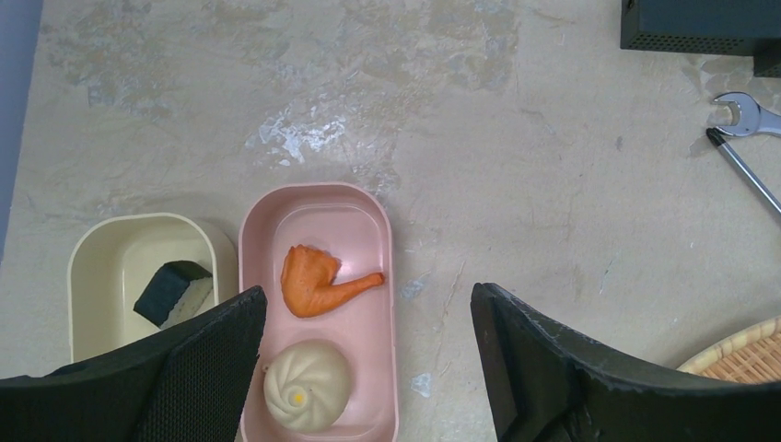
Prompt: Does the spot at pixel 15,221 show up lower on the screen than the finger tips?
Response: Nope.

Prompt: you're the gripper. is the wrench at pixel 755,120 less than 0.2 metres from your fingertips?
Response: Nope

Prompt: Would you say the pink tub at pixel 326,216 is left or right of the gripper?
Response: Hmm, left.

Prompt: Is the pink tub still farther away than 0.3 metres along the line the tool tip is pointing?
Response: Nope

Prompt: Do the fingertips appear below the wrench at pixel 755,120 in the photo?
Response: Yep.

